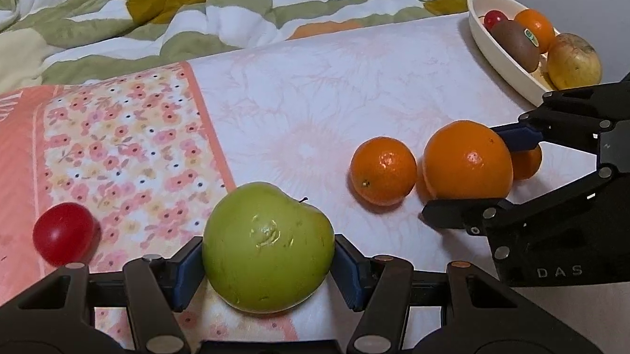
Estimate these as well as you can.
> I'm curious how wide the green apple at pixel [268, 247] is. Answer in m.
0.050 meters
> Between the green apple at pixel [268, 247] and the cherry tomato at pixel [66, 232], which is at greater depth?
the cherry tomato
